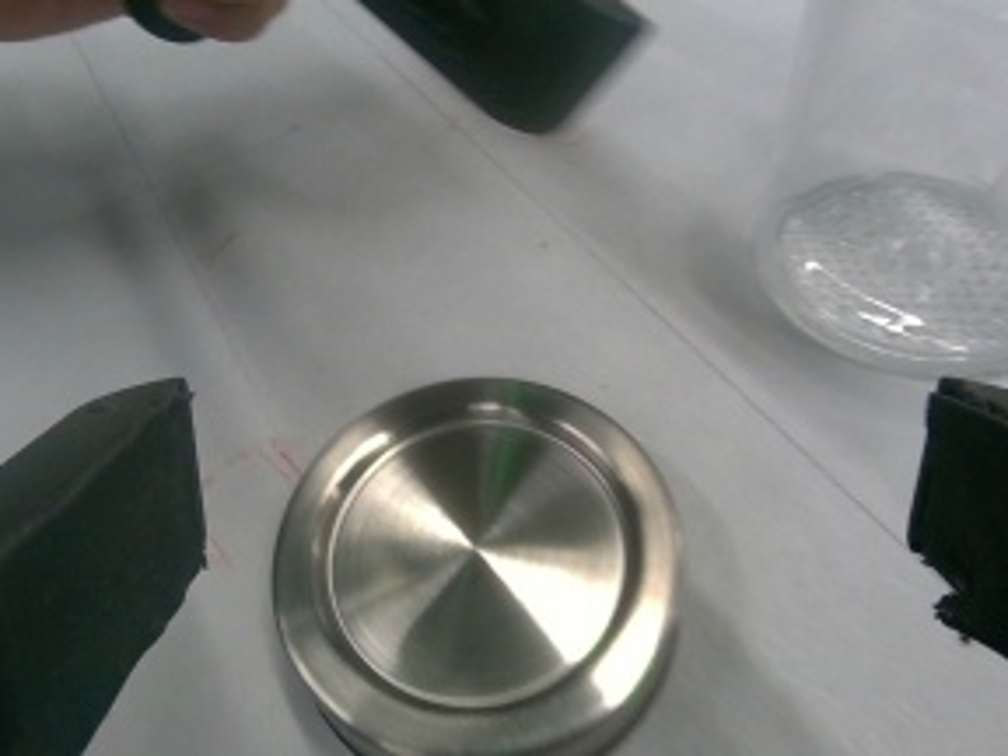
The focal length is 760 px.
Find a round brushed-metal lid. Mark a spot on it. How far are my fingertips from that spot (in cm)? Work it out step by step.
Where the fingertips would meet: at (545, 407), depth ≈ 11.2 cm
Round brushed-metal lid: at (477, 544), depth ≈ 13.3 cm
Forward = object depth − fingertip depth = 13.3 − 11.2 = 2.1 cm
Right of the fingertips ≈ -1.0 cm
Down from the fingertips ≈ 2.5 cm
Straight-line distance = √(forward² + right² + down²) = √(2.1² + (-1.0)² + 2.5²) = 3.4 cm
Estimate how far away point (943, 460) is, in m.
0.087
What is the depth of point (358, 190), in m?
0.227
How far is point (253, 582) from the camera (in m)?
0.153
